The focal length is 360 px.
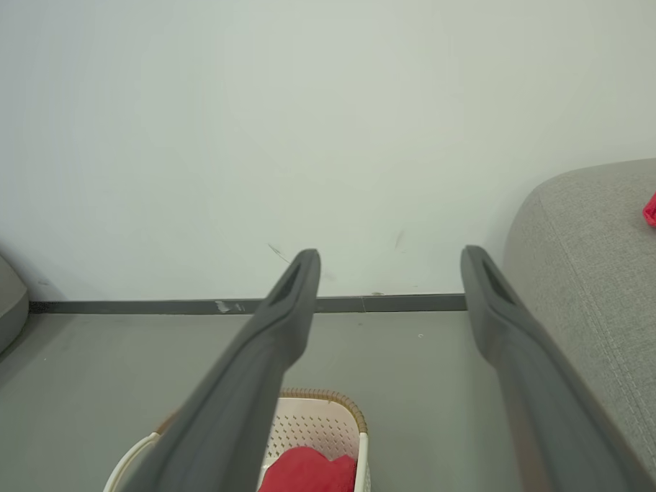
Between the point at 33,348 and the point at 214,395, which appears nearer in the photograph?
the point at 214,395

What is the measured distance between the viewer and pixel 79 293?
1.000 meters

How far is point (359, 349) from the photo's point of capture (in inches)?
27.60

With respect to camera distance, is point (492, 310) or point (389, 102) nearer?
point (492, 310)

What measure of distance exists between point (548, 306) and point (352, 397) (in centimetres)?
40.4

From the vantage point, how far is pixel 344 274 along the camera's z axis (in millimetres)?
728

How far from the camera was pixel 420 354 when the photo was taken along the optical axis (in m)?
0.652

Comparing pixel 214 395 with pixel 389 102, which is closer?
pixel 214 395

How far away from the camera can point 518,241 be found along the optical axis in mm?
434

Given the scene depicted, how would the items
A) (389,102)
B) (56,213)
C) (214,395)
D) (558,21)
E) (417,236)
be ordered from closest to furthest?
1. (214,395)
2. (558,21)
3. (389,102)
4. (417,236)
5. (56,213)

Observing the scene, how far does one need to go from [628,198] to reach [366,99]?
0.346 m

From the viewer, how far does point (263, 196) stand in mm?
659

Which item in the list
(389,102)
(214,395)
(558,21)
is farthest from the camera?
(389,102)

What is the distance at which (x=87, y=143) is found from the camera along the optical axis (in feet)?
2.259

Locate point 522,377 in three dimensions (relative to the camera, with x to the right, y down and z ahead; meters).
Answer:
(0.037, 0.025, 0.063)

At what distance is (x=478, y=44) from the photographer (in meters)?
0.418

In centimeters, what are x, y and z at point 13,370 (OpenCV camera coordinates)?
(-75.4, 30.0, 91.2)

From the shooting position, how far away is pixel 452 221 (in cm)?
58.4

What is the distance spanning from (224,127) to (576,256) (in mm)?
530

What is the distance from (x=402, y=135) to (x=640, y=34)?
12.17 inches

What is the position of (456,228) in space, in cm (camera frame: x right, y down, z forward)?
(22.2, -3.0, 59.2)

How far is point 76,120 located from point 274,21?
42.1 cm

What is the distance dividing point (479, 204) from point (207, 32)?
0.471 m
